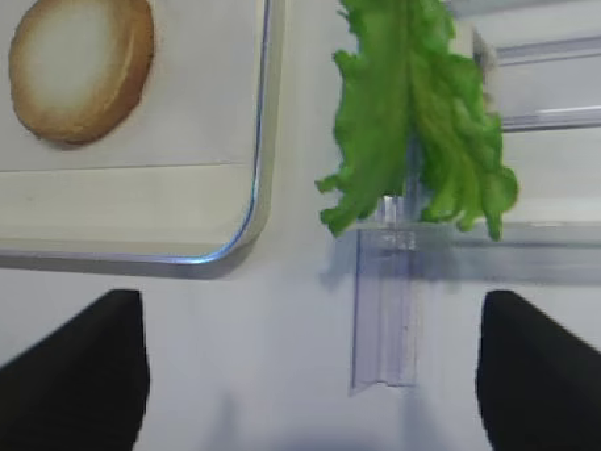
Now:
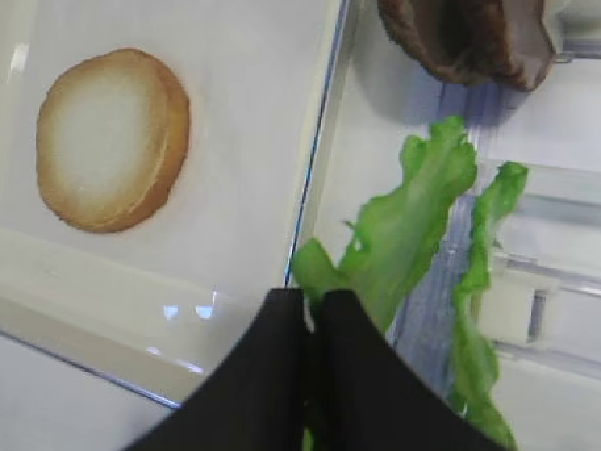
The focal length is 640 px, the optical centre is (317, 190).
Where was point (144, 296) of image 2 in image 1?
[127, 190]
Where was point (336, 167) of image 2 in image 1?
[291, 27]
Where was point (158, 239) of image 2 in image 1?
[135, 136]
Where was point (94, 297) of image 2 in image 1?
[79, 206]
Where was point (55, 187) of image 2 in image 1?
[32, 106]
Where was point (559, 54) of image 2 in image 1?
out of view
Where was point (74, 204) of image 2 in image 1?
[51, 116]
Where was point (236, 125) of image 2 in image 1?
[196, 16]
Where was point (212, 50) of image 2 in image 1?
out of view
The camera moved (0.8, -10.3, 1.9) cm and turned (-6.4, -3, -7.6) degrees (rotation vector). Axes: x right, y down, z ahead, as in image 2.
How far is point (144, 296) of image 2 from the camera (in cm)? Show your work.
In image 1: (127, 190)
Lens distortion: small
Corrected for the turn = (127, 190) rotated by (6.4, 3, 7.6) degrees = (168, 96)
Parallax in y = 96 - 296 = -200 px
Pixels from centre = 96 - 190 = -94 px
Depth = (focal length * move down - pixels from centre * move ahead) / parallax = (640 * (-10.3) - (-94) * 1.9) / (-200) = (-6592 - (-178.6)) / (-200) = -6413.4 / (-200) = 32.1 cm
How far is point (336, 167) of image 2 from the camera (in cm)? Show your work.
In image 1: (291, 27)
Lens distortion: small
Corrected for the turn = (291, 27) rotated by (6.4, 3, 7.6) degrees = (352, -51)
Parallax in y = -51 - 167 = -218 px
Pixels from centre = -51 - 190 = -241 px
Depth = (focal length * move down - pixels from centre * move ahead) / parallax = (640 * (-10.3) - (-241) * 1.9) / (-218) = (-6592 - (-457.9)) / (-218) = -6134.1 / (-218) = 28.1 cm
